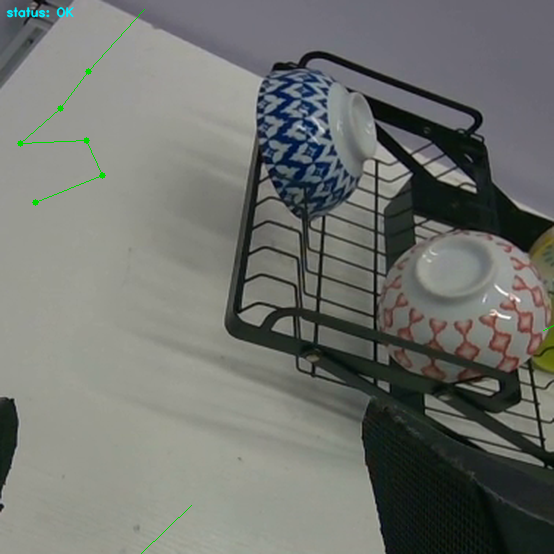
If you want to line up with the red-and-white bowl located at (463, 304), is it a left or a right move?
Looks like right.
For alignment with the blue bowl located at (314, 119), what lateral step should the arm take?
79mm right, approximately.
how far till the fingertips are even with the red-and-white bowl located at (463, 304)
Approximately 178mm.
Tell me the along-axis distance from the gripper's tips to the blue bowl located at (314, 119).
295mm along the approach axis.
